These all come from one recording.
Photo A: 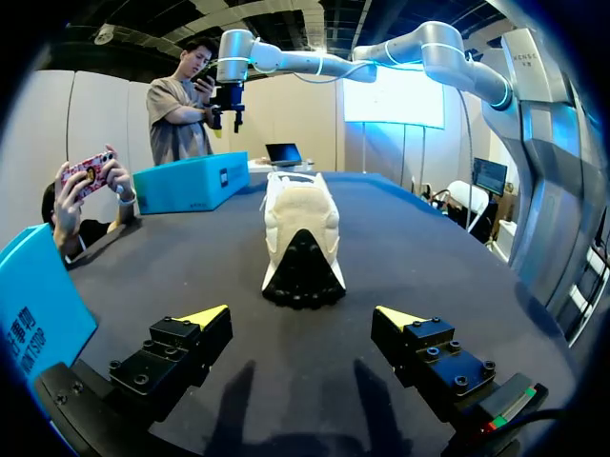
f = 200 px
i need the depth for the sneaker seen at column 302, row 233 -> 17.7 centimeters.
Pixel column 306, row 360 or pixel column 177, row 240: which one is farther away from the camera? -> Pixel column 177, row 240.
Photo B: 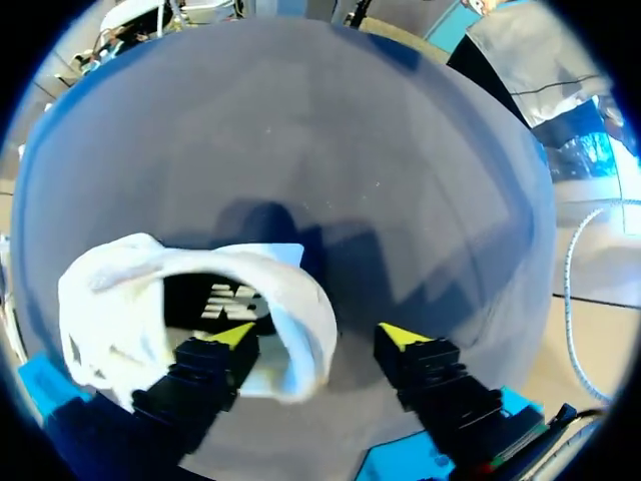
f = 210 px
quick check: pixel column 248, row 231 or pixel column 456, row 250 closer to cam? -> Pixel column 248, row 231.
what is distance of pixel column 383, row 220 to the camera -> 19.7 centimeters.
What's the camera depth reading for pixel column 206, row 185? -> 16.8 centimeters.
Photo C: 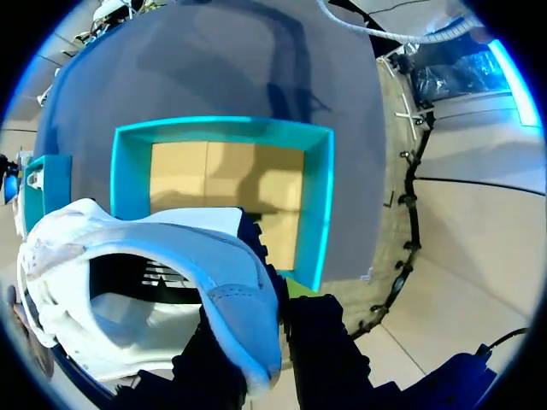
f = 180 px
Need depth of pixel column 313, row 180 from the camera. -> 32.9 centimeters.
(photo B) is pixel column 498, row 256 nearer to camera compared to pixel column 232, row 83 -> No.
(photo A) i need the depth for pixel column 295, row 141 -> 232.7 centimeters.
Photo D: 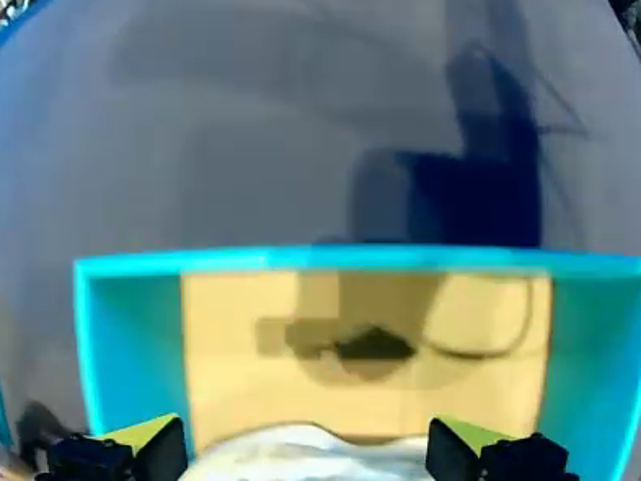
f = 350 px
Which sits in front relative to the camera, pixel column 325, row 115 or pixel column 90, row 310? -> Pixel column 90, row 310.
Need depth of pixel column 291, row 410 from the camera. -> 29.1 centimeters.
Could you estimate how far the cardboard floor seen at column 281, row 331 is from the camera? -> 30.0 centimeters.
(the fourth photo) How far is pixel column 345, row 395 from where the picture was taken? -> 28.8 centimeters.
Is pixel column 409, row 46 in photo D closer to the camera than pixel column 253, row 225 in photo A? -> Yes.
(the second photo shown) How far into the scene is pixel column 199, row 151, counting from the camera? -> 16.5 centimeters.
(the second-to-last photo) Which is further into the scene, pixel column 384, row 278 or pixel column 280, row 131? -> Pixel column 384, row 278.
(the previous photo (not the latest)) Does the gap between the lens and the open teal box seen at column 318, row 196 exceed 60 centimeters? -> No.
